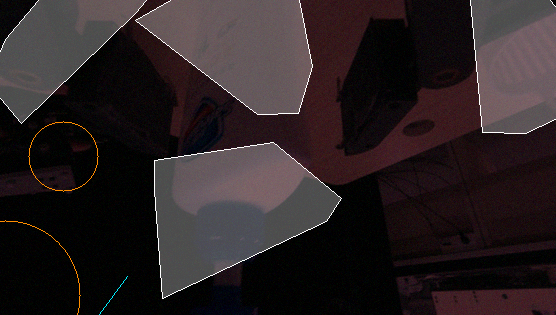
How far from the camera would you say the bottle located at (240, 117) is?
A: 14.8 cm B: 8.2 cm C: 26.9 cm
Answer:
A
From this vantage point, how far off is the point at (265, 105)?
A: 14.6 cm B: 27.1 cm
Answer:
A
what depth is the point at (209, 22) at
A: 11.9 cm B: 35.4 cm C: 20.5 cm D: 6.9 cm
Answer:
C
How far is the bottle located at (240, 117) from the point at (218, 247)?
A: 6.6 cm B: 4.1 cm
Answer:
A
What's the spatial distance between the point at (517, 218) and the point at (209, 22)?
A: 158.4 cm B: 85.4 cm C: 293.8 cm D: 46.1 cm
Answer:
A
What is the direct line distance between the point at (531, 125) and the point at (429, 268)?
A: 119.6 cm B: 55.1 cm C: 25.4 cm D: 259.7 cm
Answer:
A
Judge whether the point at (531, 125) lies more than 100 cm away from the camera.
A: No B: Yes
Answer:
B
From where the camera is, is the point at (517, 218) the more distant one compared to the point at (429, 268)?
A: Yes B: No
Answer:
A
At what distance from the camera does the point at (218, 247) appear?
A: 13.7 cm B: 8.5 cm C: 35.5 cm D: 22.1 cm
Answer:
A
